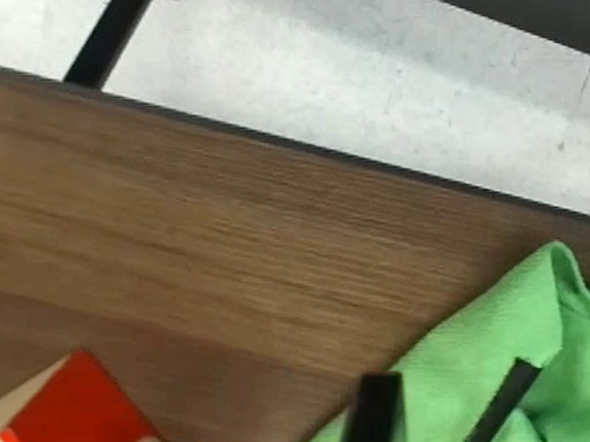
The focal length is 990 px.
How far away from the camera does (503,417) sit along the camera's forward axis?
1.492ft

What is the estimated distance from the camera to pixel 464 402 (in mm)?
461

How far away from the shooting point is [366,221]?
491 millimetres

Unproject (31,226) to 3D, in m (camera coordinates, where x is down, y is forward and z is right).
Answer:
(0.004, 0.526, -0.125)

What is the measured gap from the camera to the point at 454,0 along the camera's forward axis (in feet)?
1.416

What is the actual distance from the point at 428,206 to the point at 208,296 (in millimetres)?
122

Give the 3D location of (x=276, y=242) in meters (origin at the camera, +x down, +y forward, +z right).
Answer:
(0.011, 0.503, -0.008)

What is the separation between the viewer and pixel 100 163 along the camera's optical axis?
0.507m

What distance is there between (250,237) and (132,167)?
0.064m

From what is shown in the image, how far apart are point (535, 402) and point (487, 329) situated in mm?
52

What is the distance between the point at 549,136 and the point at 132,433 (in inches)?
32.19

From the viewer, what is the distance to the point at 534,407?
1.559 feet

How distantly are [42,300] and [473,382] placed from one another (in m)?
0.226

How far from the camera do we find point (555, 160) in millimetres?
1223

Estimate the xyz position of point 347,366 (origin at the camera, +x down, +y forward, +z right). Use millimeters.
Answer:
(76, 518, 27)

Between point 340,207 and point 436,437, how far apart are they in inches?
4.79

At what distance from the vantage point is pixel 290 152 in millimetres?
487

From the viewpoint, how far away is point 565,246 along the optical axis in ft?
1.533
